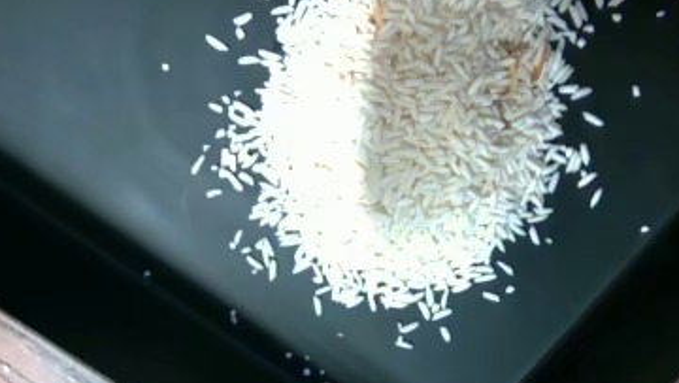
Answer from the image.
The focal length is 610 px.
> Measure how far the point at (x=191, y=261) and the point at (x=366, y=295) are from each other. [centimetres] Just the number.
5.7
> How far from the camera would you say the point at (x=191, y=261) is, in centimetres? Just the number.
19.4
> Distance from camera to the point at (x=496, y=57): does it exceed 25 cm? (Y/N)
N
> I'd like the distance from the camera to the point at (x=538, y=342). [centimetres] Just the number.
19.6
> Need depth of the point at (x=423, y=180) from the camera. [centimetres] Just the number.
18.3
